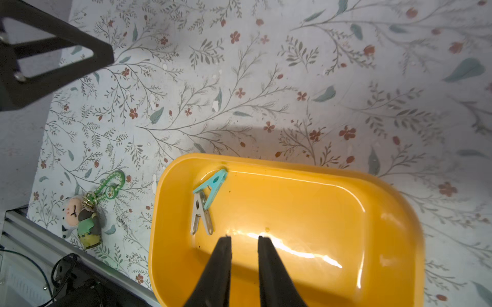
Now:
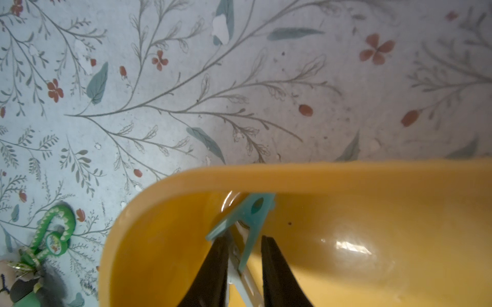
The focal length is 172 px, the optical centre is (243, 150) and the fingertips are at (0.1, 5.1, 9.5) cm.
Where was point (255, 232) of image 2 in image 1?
[213, 192]
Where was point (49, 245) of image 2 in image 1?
[106, 192]
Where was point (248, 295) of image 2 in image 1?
[206, 222]
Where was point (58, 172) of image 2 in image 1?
[122, 153]
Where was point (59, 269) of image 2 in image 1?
[105, 209]
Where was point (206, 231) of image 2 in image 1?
[192, 189]
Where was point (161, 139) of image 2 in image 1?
[181, 146]
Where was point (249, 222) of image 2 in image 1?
[211, 186]
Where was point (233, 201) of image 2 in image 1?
[207, 176]
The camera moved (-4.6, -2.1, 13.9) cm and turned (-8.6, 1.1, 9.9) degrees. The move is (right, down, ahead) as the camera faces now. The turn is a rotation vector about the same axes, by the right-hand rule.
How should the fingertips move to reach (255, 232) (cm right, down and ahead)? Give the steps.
Match in image 1: (213, 192)
Lens distortion: small
Without the rotation = (213, 192) rotated by (8.6, -1.1, -9.9) degrees = (216, 170)
Parallax in y = 170 − 232 = -62 px
Pixels from centre = 170 − 150 = 20 px
Depth = (focal length × move down − pixels from centre × move ahead) / parallax = (172 × (-2.1) − 20 × 13.9) / (-62) = (-361.2 − 278) / (-62) = -639.2 / (-62) = 10.3 cm
Right of the camera ≈ 0.7 cm
Down from the camera ≈ 4.6 cm
Offset = (right, down, depth) − fingertips = (0.7, 4.6, 10.3) − (0.1, 5.1, 9.5) = (0.6, -0.5, 0.8) cm
If I closed now, would that point be between the fingertips? maybe
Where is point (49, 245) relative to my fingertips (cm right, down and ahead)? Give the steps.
Match in image 1: (106, 192)
Lens distortion: small
Without the rotation = (106, 192) rotated by (8.6, -1.1, -9.9) degrees = (112, 188)
Parallax in x = 112 − 49 = 63 px
Pixels from centre = 112 − 243 = -131 px
Depth = (focal length × move right − pixels from centre × move ahead) / parallax = (172 × (-4.6) − (-131) × 13.9) / 63 = (-791.2 − (-1820.9)) / 63 = 1029.7 / 63 = 16.3 cm
Right of the camera ≈ -18.5 cm
Down from the camera ≈ 8.5 cm
Offset = (right, down, depth) − fingertips = (-18.5, 8.5, 16.3) − (0.1, 5.1, 9.5) = (-18.6, 3.4, 6.8) cm
If I closed now, would that point be between the fingertips? no
